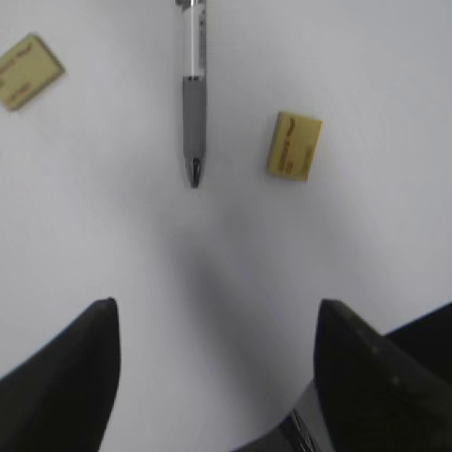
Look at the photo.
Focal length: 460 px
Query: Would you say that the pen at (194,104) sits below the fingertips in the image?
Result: No.
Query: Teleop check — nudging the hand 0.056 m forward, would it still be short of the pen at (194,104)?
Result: Yes.
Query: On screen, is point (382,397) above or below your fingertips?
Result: Below.
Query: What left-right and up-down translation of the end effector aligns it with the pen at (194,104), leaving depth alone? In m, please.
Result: 0.010 left, 0.041 up
